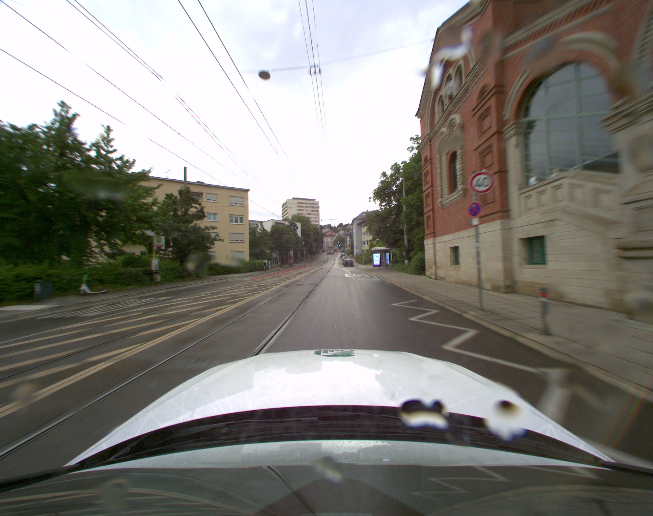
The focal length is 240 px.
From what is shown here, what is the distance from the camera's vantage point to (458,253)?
1284 centimetres

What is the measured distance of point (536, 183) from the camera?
8.26 metres

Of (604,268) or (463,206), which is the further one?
(463,206)

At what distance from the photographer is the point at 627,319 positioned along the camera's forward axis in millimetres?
4940

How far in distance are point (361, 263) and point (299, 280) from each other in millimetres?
39970

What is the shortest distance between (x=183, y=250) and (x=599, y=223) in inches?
1056

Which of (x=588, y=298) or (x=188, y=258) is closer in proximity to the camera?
(x=588, y=298)

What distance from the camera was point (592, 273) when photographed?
19.9 ft

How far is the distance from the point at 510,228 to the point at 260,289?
37.8ft

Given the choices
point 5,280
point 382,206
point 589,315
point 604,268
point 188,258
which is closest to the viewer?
point 589,315

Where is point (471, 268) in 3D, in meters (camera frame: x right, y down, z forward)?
(6.44, 0.56, 11.20)

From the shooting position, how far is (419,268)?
746 inches

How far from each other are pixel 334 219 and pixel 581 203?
20.1 metres

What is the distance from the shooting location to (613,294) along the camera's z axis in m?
5.62

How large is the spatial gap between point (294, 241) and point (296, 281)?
5965cm

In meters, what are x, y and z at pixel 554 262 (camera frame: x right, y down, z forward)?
(6.52, 0.17, 7.11)

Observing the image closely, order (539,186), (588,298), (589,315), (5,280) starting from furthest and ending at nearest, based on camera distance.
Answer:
1. (5,280)
2. (539,186)
3. (588,298)
4. (589,315)

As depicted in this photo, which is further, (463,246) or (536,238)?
(463,246)

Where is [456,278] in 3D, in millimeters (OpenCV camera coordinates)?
(6510, 1123, 12634)

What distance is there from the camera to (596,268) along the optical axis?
235 inches

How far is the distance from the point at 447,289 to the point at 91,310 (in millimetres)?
13924

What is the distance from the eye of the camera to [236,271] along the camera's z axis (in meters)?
31.8

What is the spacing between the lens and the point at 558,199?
23.3ft
